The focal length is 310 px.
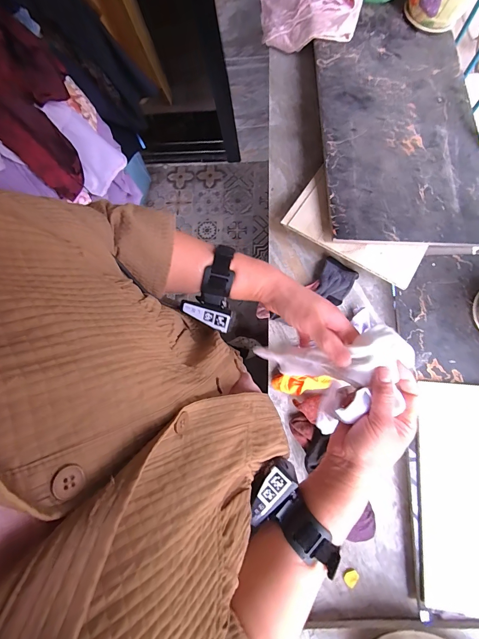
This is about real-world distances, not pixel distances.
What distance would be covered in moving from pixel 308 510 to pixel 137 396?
0.771ft

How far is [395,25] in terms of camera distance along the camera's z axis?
0.705 meters

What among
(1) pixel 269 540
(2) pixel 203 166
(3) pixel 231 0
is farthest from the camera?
(2) pixel 203 166

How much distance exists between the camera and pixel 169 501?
19.2 cm

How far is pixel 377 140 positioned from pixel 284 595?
2.411 feet

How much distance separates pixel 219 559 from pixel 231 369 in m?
0.181

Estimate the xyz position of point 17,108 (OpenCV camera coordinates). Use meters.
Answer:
(-0.449, -0.427, 0.610)

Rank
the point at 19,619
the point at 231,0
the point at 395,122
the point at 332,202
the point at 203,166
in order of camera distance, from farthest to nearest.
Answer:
1. the point at 203,166
2. the point at 231,0
3. the point at 395,122
4. the point at 332,202
5. the point at 19,619

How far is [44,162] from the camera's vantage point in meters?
0.689

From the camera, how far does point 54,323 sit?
0.594 feet

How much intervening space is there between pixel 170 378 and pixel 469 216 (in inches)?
25.77

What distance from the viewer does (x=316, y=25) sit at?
0.675 m

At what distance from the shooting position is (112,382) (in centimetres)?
18.9

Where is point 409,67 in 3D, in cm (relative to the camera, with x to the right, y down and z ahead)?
(38.2, -57.1, 67.7)

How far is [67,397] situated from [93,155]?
833mm

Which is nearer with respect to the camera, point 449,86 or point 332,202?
point 332,202

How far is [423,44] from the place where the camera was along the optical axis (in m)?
0.699

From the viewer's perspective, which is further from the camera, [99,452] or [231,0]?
[231,0]

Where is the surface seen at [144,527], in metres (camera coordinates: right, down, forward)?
(-0.052, 0.112, 0.176)

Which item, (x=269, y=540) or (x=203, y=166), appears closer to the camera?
(x=269, y=540)

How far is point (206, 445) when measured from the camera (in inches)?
9.26

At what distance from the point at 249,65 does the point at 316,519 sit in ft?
4.172

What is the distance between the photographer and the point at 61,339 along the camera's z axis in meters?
0.179
